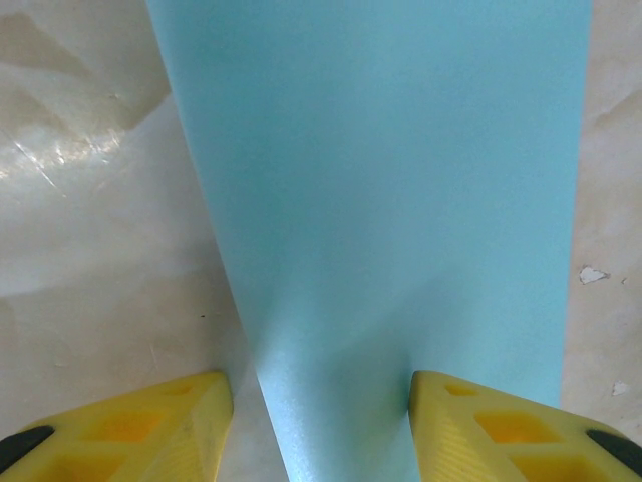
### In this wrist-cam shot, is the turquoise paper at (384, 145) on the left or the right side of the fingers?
right

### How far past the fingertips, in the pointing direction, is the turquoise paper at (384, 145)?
12 millimeters

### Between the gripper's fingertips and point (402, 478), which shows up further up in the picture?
the gripper's fingertips

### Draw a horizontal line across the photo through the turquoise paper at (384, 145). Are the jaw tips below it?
yes

